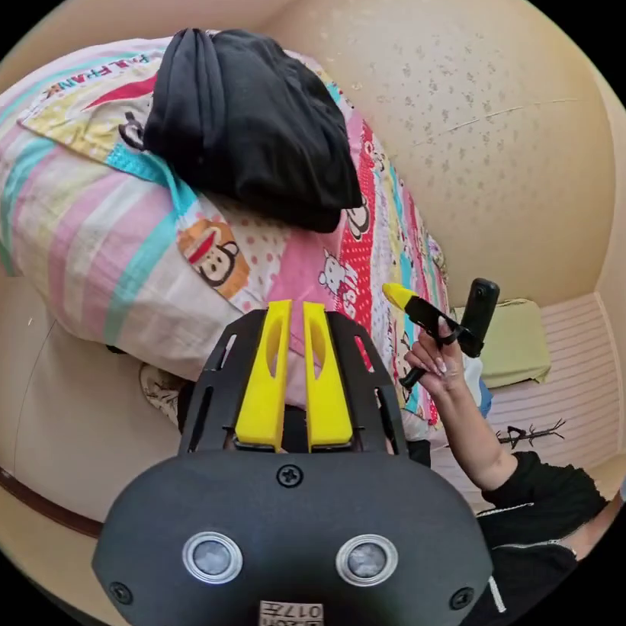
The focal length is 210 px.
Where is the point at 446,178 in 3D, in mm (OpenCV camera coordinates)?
(949, -922, 1170)

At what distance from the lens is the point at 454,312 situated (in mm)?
2212

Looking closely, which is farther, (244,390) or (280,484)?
(244,390)

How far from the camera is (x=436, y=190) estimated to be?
126.4cm

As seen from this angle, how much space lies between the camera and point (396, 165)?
1.206 metres

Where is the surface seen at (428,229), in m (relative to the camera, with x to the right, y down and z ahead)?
(0.952, -0.666, 1.542)

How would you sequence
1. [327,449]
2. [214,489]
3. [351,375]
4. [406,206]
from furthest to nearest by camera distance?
[406,206], [351,375], [327,449], [214,489]

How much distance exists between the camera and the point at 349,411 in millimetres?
71

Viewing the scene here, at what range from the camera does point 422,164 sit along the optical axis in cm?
114.8

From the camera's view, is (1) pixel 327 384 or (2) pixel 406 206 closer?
(1) pixel 327 384

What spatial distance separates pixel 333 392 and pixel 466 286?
2427 millimetres

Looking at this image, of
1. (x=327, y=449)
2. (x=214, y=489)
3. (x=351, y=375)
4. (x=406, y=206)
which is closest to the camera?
(x=214, y=489)

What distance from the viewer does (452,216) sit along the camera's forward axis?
1.383 meters

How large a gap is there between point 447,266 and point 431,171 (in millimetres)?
914

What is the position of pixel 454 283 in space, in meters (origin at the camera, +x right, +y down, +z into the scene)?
(1.441, -0.292, 1.915)

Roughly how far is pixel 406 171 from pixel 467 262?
102.9cm

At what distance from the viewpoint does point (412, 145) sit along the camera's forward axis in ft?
3.478

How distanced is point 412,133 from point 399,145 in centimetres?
12.0

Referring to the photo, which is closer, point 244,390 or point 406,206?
point 244,390

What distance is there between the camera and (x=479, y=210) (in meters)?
1.254

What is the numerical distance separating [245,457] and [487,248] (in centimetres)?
220.1

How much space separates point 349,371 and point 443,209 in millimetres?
1804

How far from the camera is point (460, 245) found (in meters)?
1.565
